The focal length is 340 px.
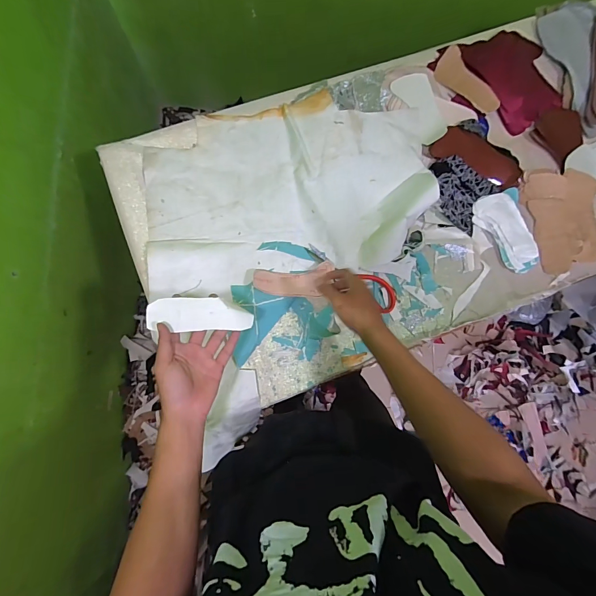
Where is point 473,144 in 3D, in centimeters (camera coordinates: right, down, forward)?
(37.0, -32.3, 71.8)

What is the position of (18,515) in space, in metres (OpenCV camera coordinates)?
(-0.584, 0.454, 0.713)

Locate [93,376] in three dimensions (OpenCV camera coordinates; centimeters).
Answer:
(-60.8, 23.4, 101.6)

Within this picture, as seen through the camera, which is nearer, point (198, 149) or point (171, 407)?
point (171, 407)

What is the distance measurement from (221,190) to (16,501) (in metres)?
0.77

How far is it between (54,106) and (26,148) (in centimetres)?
15.7

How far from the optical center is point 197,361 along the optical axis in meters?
0.49

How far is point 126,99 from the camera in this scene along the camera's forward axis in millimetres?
1128

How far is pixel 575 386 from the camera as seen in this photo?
1505mm

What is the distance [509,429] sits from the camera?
1476mm

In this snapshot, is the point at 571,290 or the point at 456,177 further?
the point at 571,290

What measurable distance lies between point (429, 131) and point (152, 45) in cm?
101.0

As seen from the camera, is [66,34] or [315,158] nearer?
[315,158]

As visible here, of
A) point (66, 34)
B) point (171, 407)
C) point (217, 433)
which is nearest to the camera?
point (171, 407)

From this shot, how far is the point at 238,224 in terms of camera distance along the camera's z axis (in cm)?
70.1

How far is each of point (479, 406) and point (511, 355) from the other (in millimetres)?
277

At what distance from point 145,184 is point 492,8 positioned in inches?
48.87

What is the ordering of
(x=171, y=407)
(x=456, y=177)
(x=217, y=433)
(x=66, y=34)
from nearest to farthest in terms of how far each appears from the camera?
(x=171, y=407), (x=217, y=433), (x=456, y=177), (x=66, y=34)

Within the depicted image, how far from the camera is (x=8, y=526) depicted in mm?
683

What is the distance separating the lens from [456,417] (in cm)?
40.7

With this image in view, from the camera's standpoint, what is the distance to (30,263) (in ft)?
2.40

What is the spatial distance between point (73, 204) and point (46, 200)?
4.03 inches

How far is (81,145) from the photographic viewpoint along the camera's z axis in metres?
0.90
